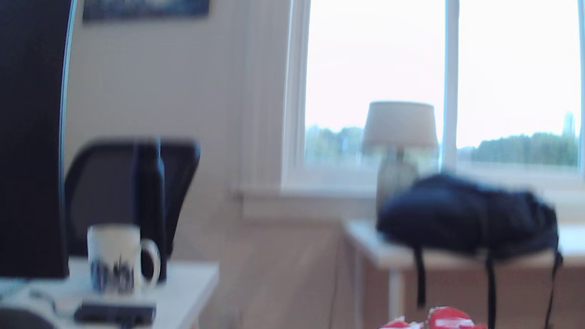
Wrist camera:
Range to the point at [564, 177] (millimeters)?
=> 2079
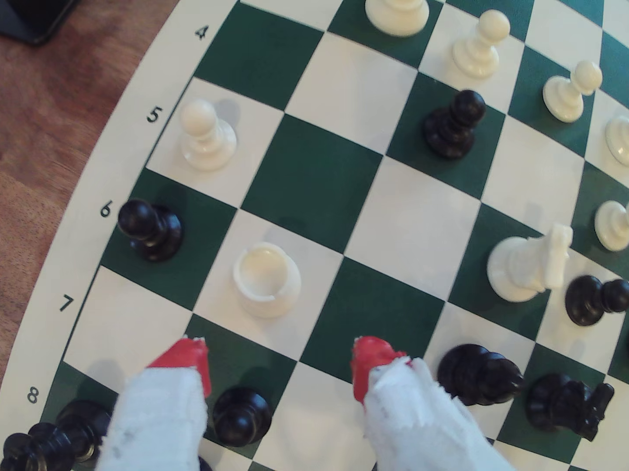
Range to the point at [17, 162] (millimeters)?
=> 174
